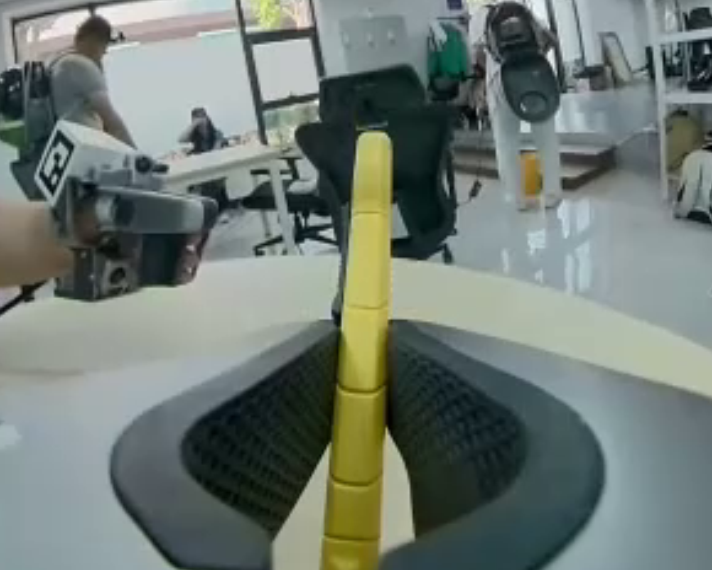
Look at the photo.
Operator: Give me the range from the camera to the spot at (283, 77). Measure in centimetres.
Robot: 392.9 centimetres
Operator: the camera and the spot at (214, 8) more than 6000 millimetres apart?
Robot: No
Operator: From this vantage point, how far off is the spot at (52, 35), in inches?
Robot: 107.2 inches
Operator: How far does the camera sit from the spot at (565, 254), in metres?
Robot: 1.848 metres
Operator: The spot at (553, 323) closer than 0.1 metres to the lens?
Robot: No
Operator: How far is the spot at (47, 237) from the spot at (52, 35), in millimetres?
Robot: 4584 millimetres
